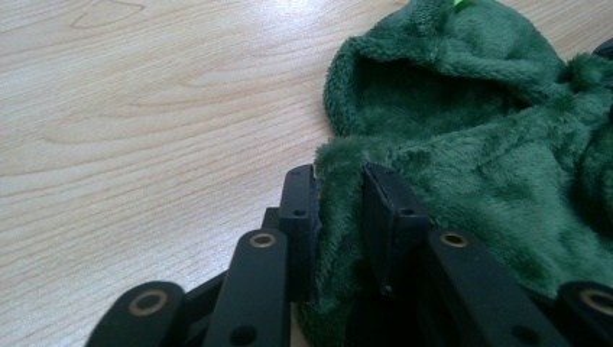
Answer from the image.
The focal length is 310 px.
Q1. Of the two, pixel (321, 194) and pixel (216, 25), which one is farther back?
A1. Pixel (216, 25).

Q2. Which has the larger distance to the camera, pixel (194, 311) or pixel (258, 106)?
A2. Pixel (258, 106).

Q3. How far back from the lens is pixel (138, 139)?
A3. 4.7 inches.

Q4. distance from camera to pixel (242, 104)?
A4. 5.1 inches.

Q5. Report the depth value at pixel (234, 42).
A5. 5.6 inches.

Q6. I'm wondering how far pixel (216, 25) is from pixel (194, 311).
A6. 5.1 inches.

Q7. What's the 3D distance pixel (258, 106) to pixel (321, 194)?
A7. 2.2 inches.

